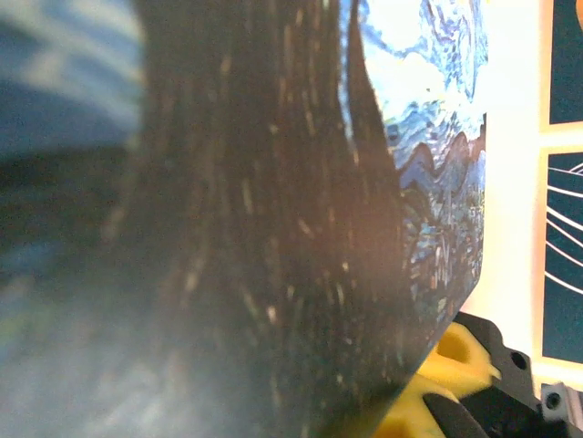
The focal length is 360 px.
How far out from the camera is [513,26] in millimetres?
513

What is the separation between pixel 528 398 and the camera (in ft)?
0.351

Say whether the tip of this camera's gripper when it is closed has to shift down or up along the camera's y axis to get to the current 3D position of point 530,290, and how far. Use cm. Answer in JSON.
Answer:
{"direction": "down", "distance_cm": 7.2}

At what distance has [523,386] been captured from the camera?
0.358 feet

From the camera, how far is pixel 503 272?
0.559m

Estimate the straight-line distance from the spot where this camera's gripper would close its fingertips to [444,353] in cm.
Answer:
5.5

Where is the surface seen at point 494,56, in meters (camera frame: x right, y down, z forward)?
(0.303, -0.244, 0.528)

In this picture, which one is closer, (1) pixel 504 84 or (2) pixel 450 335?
(2) pixel 450 335

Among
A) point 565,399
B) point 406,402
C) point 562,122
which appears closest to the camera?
point 406,402

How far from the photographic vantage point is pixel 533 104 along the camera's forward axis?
51.2 cm

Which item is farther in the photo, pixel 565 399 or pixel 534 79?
pixel 534 79

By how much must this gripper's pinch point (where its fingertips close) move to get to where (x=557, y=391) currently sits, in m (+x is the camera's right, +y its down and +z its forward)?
(0.087, 0.022, 0.025)

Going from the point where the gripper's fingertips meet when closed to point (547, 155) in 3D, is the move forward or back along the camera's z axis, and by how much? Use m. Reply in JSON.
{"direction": "forward", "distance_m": 0.418}

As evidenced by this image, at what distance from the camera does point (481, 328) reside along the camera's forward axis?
12.0 centimetres

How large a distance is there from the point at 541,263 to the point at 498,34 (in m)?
0.343

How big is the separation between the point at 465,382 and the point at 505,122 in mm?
540

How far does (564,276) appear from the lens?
520 mm

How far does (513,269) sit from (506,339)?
0.380 ft

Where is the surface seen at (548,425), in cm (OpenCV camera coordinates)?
(7.8, 6.1, 10.7)

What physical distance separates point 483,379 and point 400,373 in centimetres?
4.8

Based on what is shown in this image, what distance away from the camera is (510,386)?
106 mm

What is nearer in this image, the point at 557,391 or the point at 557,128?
the point at 557,391

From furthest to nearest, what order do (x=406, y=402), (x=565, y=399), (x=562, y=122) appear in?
(x=562, y=122)
(x=565, y=399)
(x=406, y=402)

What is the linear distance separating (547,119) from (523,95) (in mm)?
48

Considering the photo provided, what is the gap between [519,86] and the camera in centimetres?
51.8

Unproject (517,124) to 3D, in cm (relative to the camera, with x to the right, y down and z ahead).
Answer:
(33.5, -14.2, 52.4)
